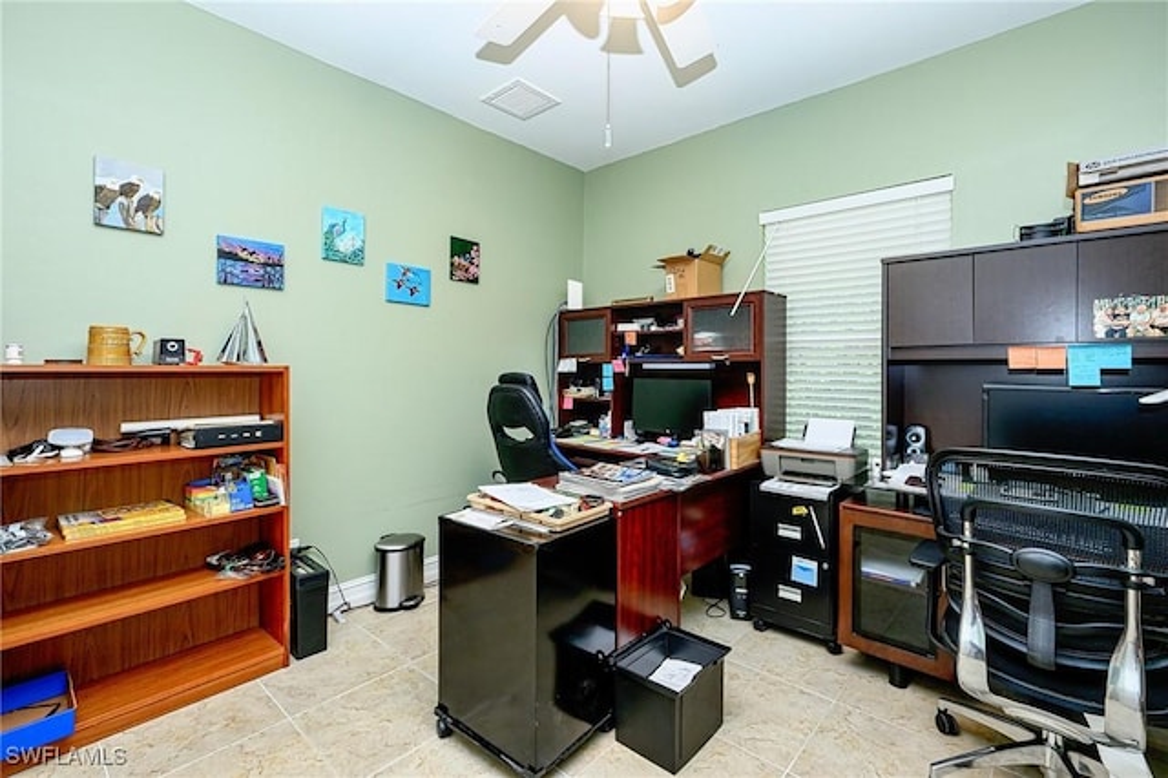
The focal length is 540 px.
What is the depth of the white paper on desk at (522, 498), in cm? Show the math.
Endpoints: (487, 497), (573, 497)
Real size ~ 30.0 cm
Size in the image = 573 - 487 = 86 px
Depth = focal length * real size / size in the image = 540 * 30.0 / 86 = 188.4 cm
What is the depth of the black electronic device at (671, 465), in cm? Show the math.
Endpoints: (645, 462), (697, 472)
Real size ~ 25.4 cm
Size in the image = sqrt((697 - 645)**2 + (472 - 462)**2) = 53 px
Depth = focal length * real size / size in the image = 540 * 25.4 / 53 = 258.8 cm
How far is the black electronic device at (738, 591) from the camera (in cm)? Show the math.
Endpoints: (740, 563), (739, 620)
Real size ~ 29.9 cm
Size in the image = sqrt((740 - 739)**2 + (620 - 563)**2) = 57 px
Depth = focal length * real size / size in the image = 540 * 29.9 / 57 = 283.3 cm
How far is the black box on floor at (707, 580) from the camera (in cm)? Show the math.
Endpoints: (723, 557), (723, 599)
Real size ~ 24.9 cm
Size in the image = 599 - 557 = 42 px
Depth = focal length * real size / size in the image = 540 * 24.9 / 42 = 320.1 cm
